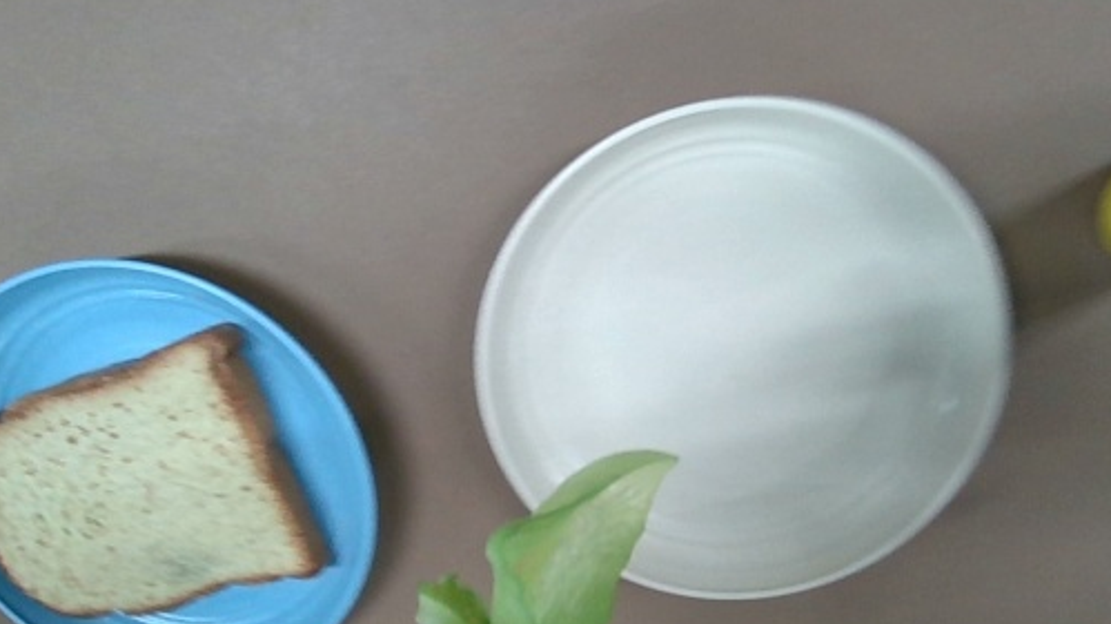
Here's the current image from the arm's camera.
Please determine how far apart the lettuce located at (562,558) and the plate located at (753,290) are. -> 21.1 cm
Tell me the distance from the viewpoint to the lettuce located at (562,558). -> 15.5 cm
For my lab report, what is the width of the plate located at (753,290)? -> 20.0 cm
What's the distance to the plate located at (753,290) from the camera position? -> 33.8 cm
